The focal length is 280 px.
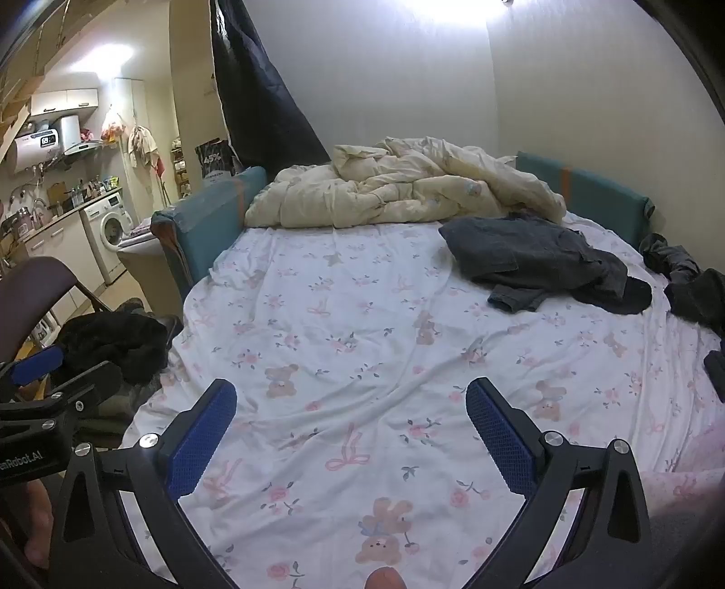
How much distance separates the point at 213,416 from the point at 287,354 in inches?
13.80

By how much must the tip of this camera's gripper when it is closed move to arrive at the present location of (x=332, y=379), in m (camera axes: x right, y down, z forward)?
(-0.027, 0.074, 0.256)

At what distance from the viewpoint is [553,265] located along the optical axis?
0.46m

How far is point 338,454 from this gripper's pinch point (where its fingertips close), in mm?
208

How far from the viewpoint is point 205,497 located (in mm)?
227

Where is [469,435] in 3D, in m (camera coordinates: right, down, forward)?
(0.141, 0.159, 0.284)

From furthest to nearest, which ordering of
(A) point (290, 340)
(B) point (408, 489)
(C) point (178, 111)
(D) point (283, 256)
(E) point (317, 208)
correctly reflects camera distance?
(C) point (178, 111)
(E) point (317, 208)
(D) point (283, 256)
(A) point (290, 340)
(B) point (408, 489)

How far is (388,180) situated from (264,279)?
0.58m

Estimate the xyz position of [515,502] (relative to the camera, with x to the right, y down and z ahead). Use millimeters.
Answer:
(171, 209, 196)

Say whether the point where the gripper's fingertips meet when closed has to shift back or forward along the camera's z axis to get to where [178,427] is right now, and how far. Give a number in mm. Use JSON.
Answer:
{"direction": "back", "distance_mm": 58}

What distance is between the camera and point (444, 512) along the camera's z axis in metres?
0.21

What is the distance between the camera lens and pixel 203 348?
0.43m

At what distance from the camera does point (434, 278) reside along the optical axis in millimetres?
576

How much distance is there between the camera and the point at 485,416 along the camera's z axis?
0.09 metres

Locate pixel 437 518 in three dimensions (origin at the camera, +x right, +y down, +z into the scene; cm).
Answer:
(8.6, 21.5, 20.5)

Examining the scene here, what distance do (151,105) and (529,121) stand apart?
12.429ft

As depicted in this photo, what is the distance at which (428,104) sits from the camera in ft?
4.54

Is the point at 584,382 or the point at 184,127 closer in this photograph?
the point at 584,382

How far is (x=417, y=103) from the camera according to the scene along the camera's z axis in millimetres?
1378

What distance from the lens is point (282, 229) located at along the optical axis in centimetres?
92.7

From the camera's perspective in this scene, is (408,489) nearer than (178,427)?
No

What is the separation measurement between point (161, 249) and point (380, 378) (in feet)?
2.61

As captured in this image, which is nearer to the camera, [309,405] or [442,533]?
[442,533]

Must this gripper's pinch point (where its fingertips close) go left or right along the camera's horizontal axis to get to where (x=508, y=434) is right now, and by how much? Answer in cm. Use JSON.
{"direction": "right", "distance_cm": 4.9}

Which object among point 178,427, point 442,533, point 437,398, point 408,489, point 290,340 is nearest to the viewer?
point 178,427

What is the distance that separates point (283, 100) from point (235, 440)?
4.515 feet

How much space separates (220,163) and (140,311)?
1.22 metres
